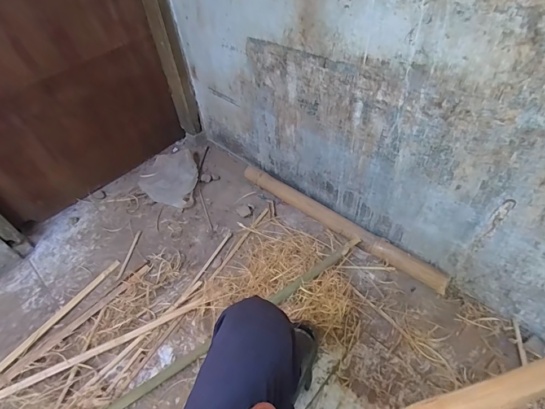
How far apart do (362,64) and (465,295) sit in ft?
2.55

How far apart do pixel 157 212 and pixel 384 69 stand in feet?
3.37

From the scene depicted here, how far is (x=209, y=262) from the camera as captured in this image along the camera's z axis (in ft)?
3.93

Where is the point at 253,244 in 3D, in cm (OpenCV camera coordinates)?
(-7.1, 14.7, 119.4)

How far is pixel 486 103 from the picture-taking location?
2.242ft

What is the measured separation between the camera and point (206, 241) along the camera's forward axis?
1.26 meters

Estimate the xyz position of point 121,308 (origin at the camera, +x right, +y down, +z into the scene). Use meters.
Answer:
(-0.503, 0.345, 1.096)

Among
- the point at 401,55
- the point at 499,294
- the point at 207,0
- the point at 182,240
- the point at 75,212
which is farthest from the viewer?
the point at 75,212

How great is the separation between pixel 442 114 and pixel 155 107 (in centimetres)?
134.6

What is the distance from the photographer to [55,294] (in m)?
1.20

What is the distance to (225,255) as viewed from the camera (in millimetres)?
1202

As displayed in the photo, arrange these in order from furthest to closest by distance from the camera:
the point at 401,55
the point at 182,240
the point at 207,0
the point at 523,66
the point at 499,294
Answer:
the point at 182,240 → the point at 207,0 → the point at 499,294 → the point at 401,55 → the point at 523,66

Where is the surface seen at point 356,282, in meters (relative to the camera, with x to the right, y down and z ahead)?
(0.277, 0.256, 1.086)

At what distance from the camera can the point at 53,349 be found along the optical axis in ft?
3.34

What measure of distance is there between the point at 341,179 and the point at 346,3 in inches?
21.62

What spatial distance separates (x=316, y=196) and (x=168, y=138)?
934mm

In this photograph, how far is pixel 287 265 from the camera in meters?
1.08

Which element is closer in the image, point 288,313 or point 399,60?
point 399,60

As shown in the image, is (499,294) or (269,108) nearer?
(499,294)

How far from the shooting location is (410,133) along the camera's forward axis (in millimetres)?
850

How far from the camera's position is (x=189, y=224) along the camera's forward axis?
134.0 centimetres

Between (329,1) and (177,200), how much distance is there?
0.94 m

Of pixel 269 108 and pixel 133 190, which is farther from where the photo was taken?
pixel 133 190
